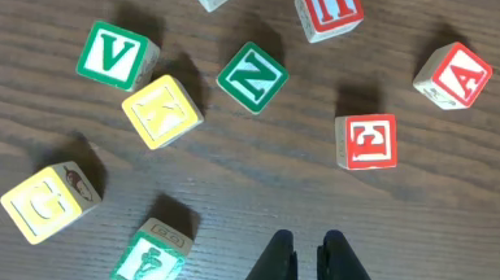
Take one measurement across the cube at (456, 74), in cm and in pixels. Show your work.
Physical size ≈ 3.9 cm
Edges: (434, 103), (473, 52)
Apparent size = sqrt((473 - 434)^2 + (103 - 52)^2) = 64 px
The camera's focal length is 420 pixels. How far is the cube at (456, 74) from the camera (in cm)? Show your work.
Depth = focal length * physical size / apparent size = 420 * 3.9 / 64 = 25.6 cm
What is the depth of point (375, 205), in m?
0.27
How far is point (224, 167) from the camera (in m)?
0.26
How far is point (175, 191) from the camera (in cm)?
25.2
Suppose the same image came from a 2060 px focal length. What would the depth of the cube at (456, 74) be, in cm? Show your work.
Depth = focal length * physical size / apparent size = 2060 * 3.9 / 64 = 125.5 cm
